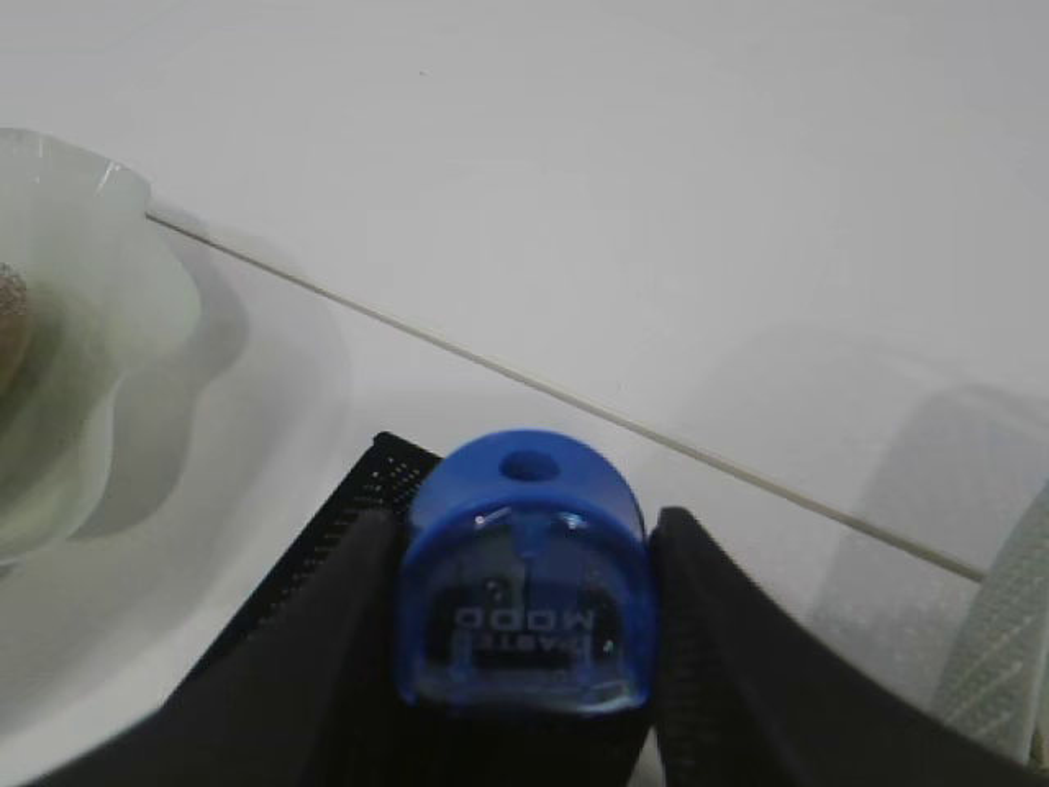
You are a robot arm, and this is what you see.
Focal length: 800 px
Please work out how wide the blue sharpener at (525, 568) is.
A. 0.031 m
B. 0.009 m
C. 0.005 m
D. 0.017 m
A

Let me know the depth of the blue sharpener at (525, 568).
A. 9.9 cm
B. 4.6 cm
A

